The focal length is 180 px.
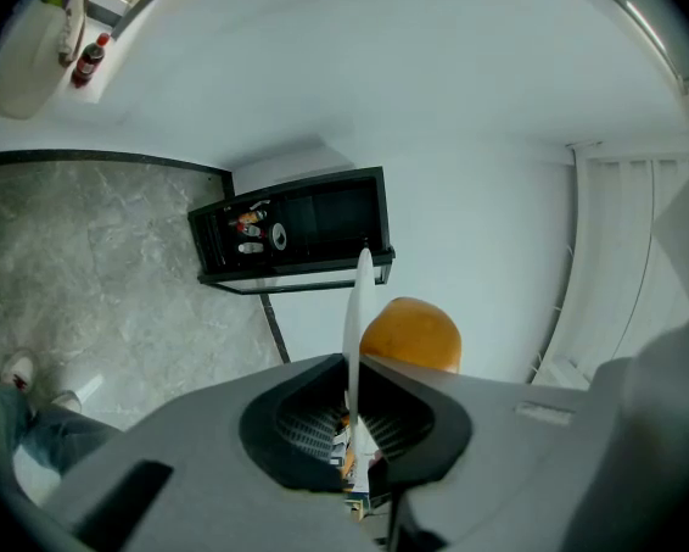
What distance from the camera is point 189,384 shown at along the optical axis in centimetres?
71.7

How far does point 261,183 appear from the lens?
3.385 ft

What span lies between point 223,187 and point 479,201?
66.71 inches

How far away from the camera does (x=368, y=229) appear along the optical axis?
3.341 feet

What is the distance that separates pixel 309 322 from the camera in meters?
1.41

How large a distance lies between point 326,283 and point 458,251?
885 millimetres

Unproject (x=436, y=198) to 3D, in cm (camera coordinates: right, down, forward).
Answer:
(56.3, -47.2, 99.8)

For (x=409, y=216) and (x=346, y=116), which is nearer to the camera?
(x=346, y=116)

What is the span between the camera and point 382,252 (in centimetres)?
73.9

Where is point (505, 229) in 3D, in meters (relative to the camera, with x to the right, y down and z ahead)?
(1.118, -0.309, 1.009)

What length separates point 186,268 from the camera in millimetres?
794

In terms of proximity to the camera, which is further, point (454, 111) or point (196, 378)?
point (196, 378)

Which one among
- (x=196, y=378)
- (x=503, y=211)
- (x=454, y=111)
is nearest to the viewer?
(x=454, y=111)

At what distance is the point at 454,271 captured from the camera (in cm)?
115.3

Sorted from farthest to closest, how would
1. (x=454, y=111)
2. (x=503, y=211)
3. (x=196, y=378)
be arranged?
(x=503, y=211), (x=196, y=378), (x=454, y=111)

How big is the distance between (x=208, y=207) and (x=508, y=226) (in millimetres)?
1834

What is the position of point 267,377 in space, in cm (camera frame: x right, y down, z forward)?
(-3.6, 4.8, 7.7)

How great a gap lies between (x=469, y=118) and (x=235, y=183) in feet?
4.72

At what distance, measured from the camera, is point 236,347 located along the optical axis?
1.12 meters

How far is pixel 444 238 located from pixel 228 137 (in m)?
1.34

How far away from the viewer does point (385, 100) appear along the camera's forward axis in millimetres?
565

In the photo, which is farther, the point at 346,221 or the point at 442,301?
the point at 442,301

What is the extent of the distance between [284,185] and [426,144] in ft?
2.79
